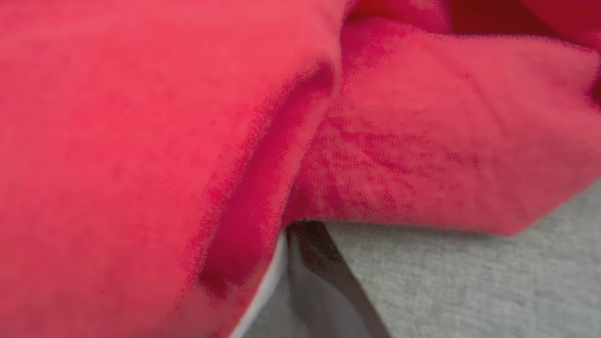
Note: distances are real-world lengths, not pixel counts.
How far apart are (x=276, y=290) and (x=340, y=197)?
2.6 cm

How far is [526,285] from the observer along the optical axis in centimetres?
9.5

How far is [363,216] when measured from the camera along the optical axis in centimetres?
9.1

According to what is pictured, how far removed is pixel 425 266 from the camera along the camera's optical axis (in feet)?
0.316

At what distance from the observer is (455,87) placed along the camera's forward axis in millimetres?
87

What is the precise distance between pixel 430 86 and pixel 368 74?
0.041ft

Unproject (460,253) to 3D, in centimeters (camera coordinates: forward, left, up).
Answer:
(9.9, -3.7, -2.0)

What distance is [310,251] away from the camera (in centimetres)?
8.8

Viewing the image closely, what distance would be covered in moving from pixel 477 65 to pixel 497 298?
0.051 m

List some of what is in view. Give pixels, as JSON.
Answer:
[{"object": "garment", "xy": [37, 130]}]

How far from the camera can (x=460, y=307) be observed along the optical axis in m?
0.091

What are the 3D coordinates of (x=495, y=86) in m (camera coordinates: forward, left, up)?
(0.088, -0.039, 0.017)

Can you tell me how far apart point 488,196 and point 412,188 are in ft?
0.058

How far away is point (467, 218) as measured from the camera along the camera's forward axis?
9.5 centimetres

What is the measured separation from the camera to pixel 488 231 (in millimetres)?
98
